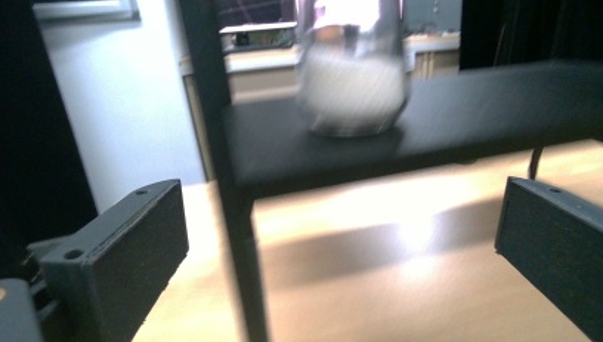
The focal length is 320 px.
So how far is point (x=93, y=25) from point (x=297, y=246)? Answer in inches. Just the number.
51.4
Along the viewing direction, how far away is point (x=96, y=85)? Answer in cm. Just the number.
125.2
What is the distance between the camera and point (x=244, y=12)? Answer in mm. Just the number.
1579
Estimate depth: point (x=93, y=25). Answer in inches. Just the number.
46.7
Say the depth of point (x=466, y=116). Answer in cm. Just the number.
19.4
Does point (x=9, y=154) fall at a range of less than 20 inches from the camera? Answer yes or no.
No
